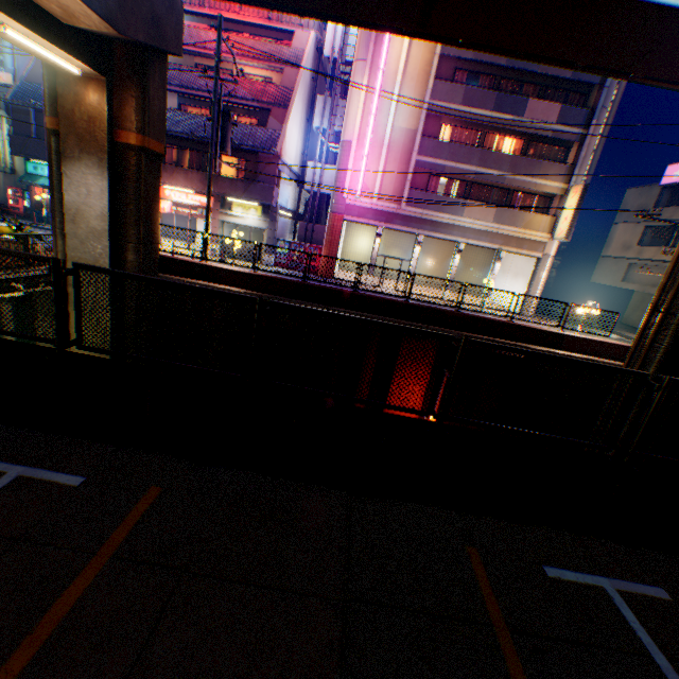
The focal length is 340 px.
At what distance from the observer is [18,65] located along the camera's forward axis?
23.8 m

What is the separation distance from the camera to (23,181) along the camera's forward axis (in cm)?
2348

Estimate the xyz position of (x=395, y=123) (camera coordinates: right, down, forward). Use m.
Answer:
(3.57, -13.84, 21.77)

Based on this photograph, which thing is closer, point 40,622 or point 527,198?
point 40,622

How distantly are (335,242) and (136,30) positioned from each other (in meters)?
15.9

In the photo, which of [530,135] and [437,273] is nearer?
[530,135]

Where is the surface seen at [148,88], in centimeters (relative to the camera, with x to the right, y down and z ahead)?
(-603, -790, 1070)

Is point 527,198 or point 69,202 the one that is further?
point 527,198

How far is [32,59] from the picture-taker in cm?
2278

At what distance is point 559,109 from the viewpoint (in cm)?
2092

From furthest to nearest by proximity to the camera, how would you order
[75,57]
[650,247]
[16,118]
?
[650,247] > [16,118] > [75,57]

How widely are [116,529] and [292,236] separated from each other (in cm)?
3024

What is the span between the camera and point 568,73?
802 inches

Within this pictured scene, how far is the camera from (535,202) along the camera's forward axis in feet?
78.7

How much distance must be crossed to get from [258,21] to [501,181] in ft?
69.9

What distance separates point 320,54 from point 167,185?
1636 centimetres

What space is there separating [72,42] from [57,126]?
307cm

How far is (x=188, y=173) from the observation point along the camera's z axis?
885 inches

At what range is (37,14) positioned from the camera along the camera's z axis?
7887 millimetres

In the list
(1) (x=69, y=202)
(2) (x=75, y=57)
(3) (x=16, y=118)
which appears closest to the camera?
(2) (x=75, y=57)

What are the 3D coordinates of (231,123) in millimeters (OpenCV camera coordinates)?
(-4520, -9062, 14250)

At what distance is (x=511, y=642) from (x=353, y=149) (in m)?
24.2

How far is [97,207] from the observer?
37.0 feet
